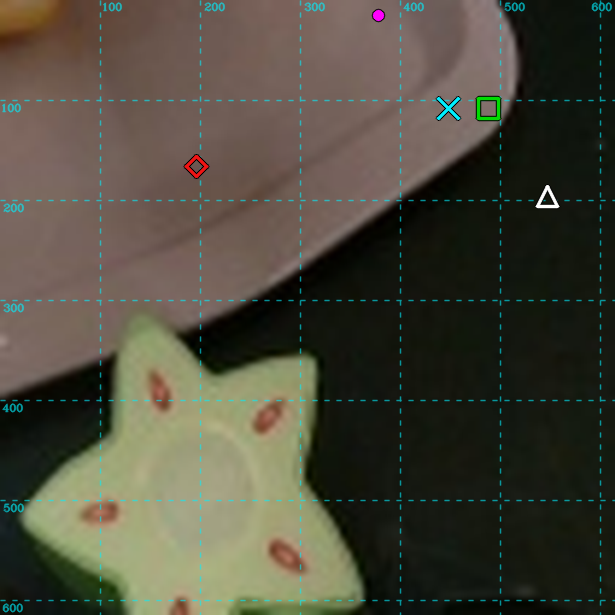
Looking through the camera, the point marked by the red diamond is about twenty centimetres away.
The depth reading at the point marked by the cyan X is twenty centimetres.
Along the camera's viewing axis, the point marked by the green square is twenty-one centimetres out.
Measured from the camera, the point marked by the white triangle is twenty-one centimetres away.
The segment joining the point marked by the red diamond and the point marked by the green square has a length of six centimetres.
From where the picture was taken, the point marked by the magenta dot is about twenty-two centimetres away.
